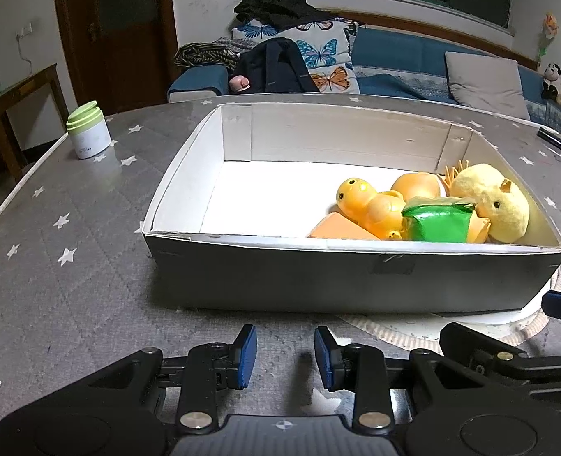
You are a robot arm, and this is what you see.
depth at the surface at (221, 36): 162.1 centimetres
front-most of the surface at (192, 287), the surface at (213, 106): the surface at (192, 287)
camera range to the surface at (401, 148): 30.5 centimetres
the surface at (267, 117) depth value: 29.3 centimetres
the surface at (305, 384)/the surface at (33, 171) farther from lens: the surface at (33, 171)
spatial distance the surface at (33, 171) to the surface at (267, 117): 43.2 centimetres
